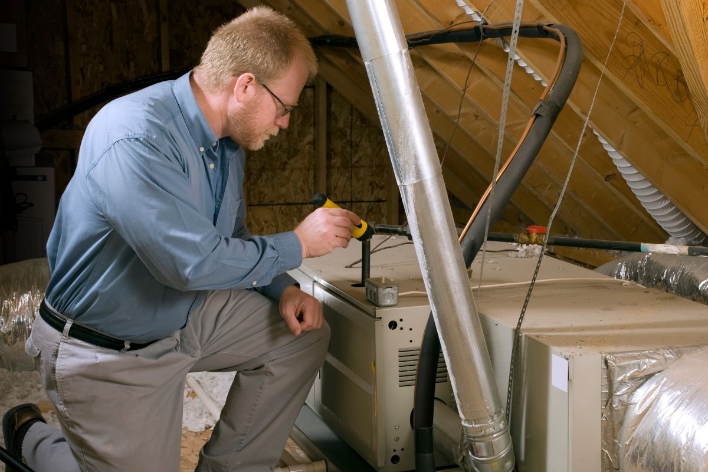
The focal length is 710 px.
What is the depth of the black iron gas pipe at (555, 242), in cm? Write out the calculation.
Opposite edges: (488, 236), (641, 247)
Physical span ≈ 36.3 cm
Apparent span = √((641 - 488)² + (247 - 236)²) = 153 px
Depth = focal length × physical span / apparent span = 710 × 36.3 / 153 = 168.5 cm
